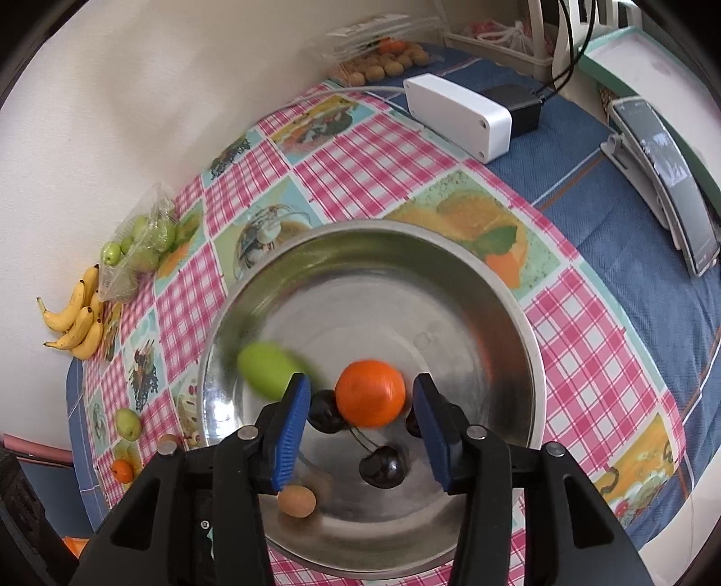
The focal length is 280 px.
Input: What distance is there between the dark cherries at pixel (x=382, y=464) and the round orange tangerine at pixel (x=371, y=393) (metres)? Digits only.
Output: 0.05
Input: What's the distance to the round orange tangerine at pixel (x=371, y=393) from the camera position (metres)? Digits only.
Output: 0.14
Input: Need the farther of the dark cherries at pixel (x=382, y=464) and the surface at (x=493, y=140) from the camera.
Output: surface at (x=493, y=140)
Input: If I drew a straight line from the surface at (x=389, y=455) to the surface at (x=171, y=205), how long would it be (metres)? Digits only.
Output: 0.41
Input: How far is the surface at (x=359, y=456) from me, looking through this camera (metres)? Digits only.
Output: 0.16
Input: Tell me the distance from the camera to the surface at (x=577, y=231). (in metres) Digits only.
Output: 0.15
